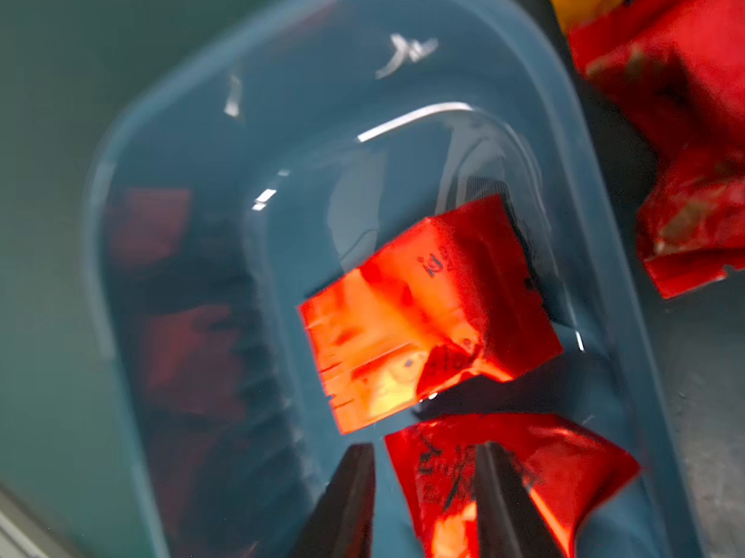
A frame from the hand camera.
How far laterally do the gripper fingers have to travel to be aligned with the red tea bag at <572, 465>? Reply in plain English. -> Maybe 0.045 m to the right.
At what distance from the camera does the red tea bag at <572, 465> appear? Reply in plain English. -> Roughly 0.109 m from the viewpoint.
